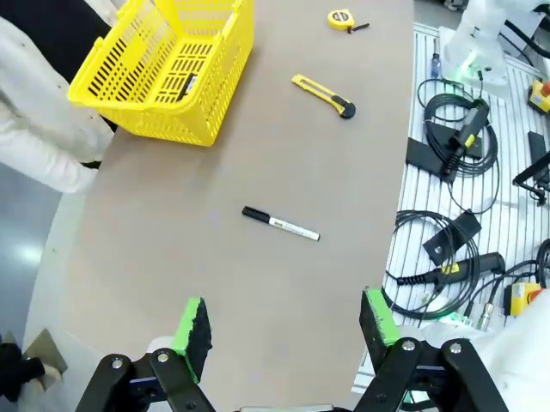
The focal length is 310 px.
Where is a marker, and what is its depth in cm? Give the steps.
Pixel: (280, 226)
Edge pixels: (243, 210), (319, 237)
Apparent size = sqrt((319 - 243)**2 + (237 - 210)**2) = 81 px
Physical size ~ 13.5 cm
Depth = focal length * physical size / apparent size = 310 * 13.5 / 81 = 51.7 cm
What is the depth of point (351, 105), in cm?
55.5
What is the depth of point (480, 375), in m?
0.071
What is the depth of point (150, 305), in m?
0.503
